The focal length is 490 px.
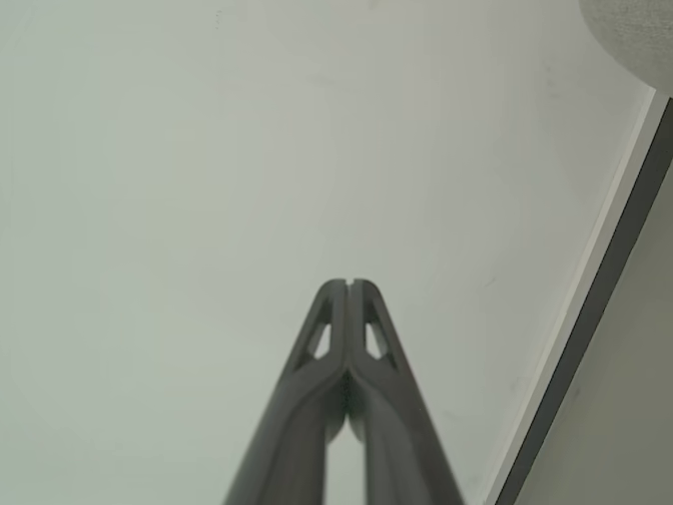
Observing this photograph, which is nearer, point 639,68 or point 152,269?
point 639,68

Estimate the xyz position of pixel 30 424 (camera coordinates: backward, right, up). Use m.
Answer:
(-0.829, -0.520, -0.292)

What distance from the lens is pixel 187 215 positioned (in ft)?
2.186

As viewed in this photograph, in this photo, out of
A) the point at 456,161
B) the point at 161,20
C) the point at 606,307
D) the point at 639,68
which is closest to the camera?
the point at 639,68

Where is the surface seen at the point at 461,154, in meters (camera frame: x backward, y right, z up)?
(-0.639, 0.163, 0.128)

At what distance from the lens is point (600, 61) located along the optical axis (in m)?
0.590

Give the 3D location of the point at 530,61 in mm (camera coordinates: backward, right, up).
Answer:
(-587, 235, 232)

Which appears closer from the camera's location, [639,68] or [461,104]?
[639,68]

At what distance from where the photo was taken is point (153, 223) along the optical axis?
2.200ft

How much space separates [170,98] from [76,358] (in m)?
0.442

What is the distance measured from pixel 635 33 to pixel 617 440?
63.2 cm

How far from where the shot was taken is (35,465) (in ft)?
2.868

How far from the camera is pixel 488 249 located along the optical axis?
0.706 metres

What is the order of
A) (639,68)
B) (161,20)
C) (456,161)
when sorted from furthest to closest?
(456,161), (161,20), (639,68)

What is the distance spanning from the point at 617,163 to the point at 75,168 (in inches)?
28.21

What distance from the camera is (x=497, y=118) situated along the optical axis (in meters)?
0.618

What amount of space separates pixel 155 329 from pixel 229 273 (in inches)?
6.11

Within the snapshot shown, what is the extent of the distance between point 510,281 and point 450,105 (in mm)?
286

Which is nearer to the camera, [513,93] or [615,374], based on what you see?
[513,93]

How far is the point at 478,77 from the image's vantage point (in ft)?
1.951

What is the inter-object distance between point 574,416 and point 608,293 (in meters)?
0.229

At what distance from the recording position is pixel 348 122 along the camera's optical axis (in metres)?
0.615

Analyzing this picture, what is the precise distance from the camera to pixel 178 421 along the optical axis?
84.1cm
